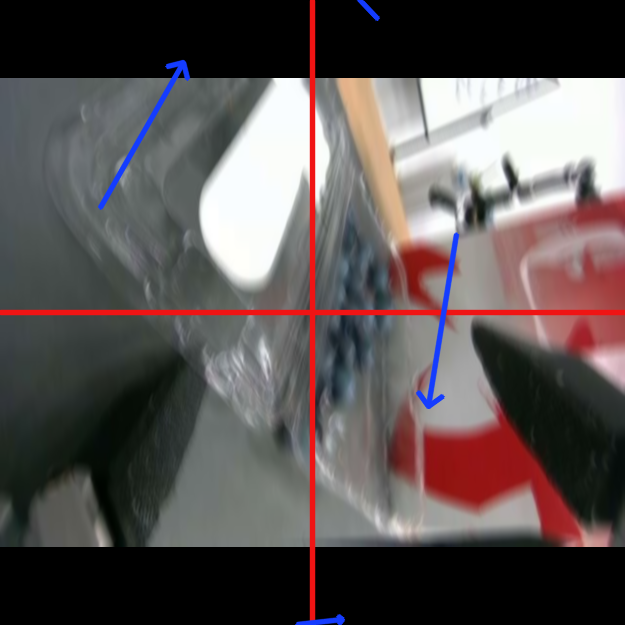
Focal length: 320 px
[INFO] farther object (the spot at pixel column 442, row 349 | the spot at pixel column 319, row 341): The spot at pixel column 442, row 349
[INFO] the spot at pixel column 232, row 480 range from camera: 129 mm
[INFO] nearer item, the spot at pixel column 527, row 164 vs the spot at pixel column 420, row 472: The spot at pixel column 420, row 472
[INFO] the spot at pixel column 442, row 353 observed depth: 355 mm
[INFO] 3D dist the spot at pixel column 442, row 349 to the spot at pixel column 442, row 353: 5 mm
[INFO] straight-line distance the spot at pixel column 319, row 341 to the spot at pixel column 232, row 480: 74 mm
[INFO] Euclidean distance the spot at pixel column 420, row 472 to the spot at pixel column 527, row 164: 3165 mm
